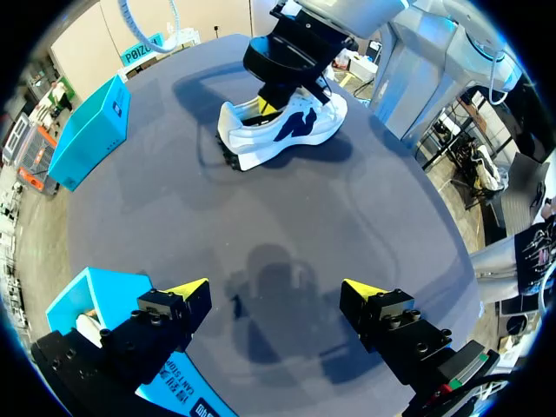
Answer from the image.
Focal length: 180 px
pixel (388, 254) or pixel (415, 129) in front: pixel (388, 254)
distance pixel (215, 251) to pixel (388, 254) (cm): 30.2
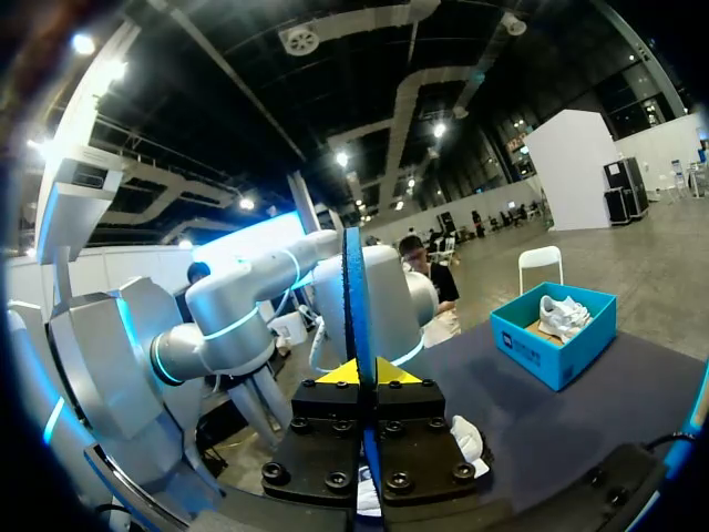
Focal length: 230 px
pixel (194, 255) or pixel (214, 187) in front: pixel (194, 255)
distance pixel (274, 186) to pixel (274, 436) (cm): 605.3
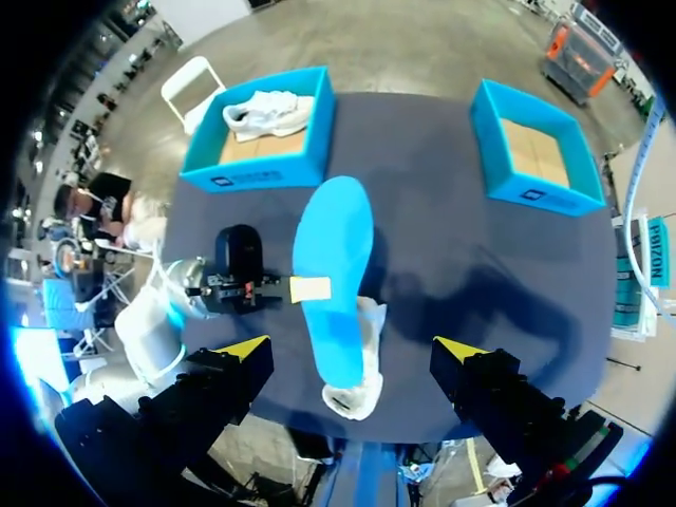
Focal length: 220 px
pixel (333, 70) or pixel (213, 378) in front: pixel (213, 378)
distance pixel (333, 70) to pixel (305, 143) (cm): 180.7
